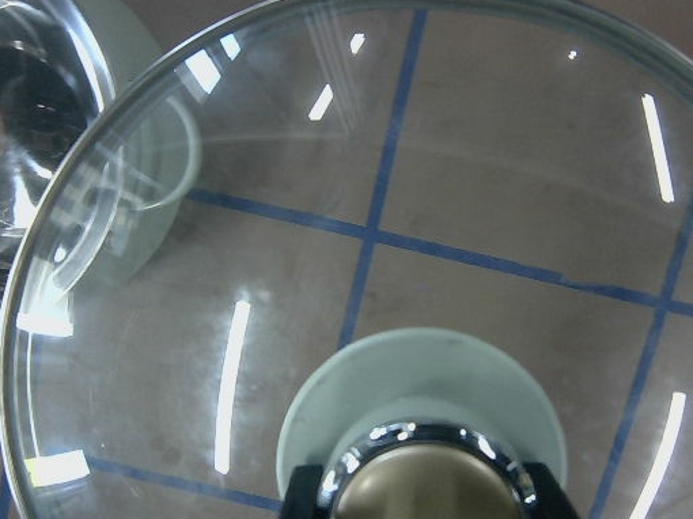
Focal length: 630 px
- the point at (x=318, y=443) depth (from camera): 15.2 cm
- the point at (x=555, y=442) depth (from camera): 15.0 cm
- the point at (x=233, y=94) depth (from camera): 20.2 cm
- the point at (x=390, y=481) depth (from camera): 13.1 cm
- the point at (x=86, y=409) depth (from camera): 21.4 cm
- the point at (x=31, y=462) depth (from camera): 19.7 cm
